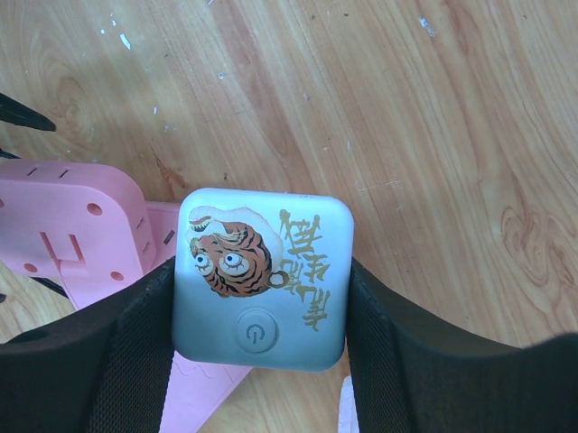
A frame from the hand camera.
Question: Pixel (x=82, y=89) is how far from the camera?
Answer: Roughly 0.206m.

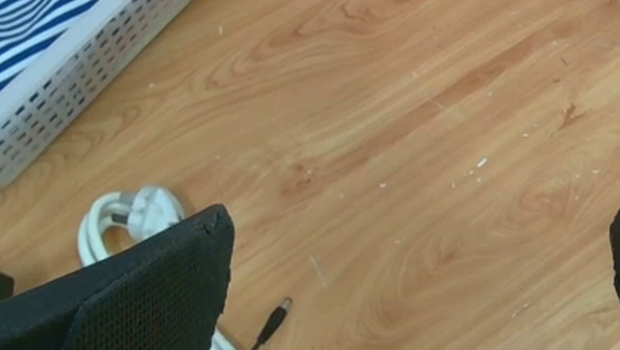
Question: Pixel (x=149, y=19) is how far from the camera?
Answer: Roughly 0.452m.

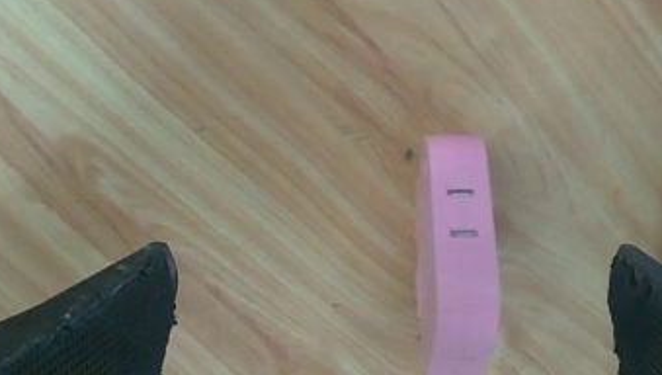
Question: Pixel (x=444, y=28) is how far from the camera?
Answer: Roughly 0.268m.

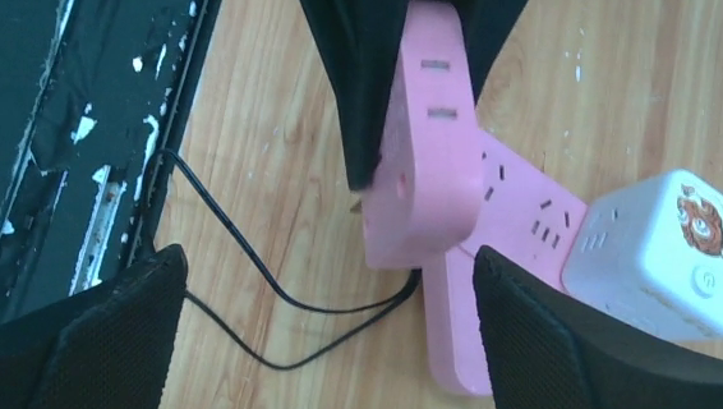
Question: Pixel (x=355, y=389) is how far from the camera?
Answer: Roughly 0.291m.

